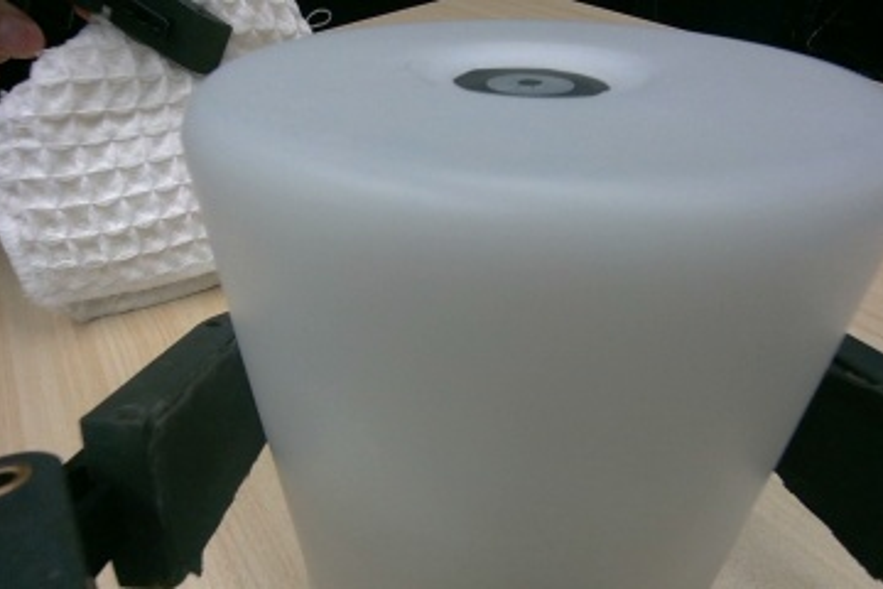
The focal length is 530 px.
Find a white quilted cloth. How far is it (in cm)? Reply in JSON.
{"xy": [91, 202], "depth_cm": 19.8}
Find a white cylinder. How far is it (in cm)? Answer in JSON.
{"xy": [553, 219], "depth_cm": 3.6}
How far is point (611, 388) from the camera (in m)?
0.042
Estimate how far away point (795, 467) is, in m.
0.077
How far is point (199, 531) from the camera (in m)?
0.067
